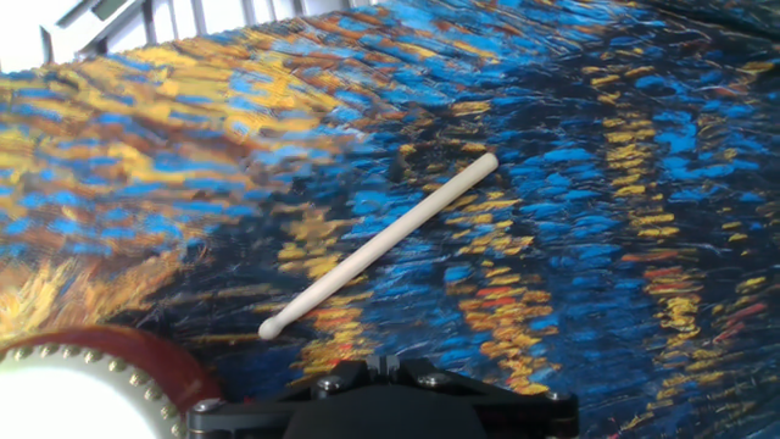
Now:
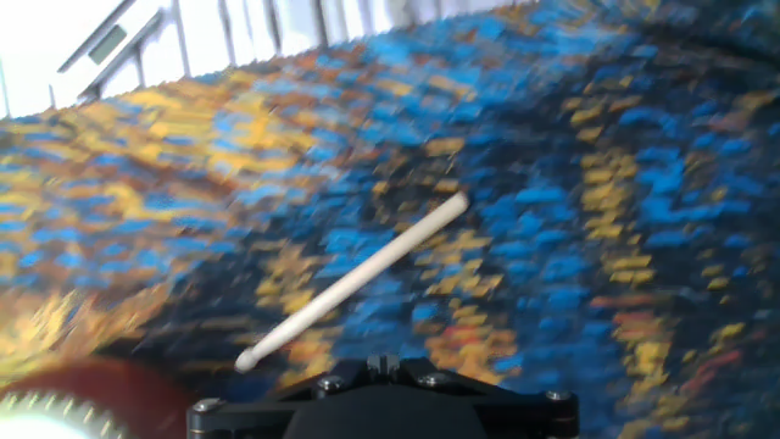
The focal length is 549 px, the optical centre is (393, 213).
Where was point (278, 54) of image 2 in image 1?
[299, 15]
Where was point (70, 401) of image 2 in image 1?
[88, 356]
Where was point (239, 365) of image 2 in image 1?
[262, 333]
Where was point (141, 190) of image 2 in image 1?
[150, 151]
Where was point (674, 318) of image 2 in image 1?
[700, 273]
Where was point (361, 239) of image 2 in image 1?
[389, 200]
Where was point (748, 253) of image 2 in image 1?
[763, 207]
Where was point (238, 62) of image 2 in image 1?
[257, 22]
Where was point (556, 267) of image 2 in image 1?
[586, 225]
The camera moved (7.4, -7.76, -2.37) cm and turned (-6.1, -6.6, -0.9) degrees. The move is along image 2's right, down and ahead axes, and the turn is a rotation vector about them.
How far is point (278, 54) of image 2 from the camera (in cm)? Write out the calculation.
Match in image 1: (299, 15)
Lens distortion: small
With the camera's turn undone = (299, 15) rotated by (6.1, 6.6, 0.9) degrees = (364, -52)
Shift in y = -52 - 54 = -106 px
Pixels from centre = -52 - 213 = -265 px
Depth = (focal length * move down - pixels from centre * move ahead) / shift = (549 * (-7.76) - (-265) * (-2.37)) / (-106) = (-4260.24 - 628.05) / (-106) = -4888.29 / (-106) = 46.1 cm
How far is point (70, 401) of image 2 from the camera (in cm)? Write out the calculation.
Match in image 1: (88, 356)
Lens distortion: small
With the camera's turn undone = (88, 356) rotated by (6.1, 6.6, 0.9) degrees = (170, 285)
Shift in y = 285 - 401 = -116 px
Pixels from centre = 285 - 213 = 72 px
Depth = (focal length * move down - pixels from centre * move ahead) / shift = (549 * (-7.76) - 72 * (-2.37)) / (-116) = (-4260.24 - (-170.64)) / (-116) = -4089.6 / (-116) = 35.3 cm
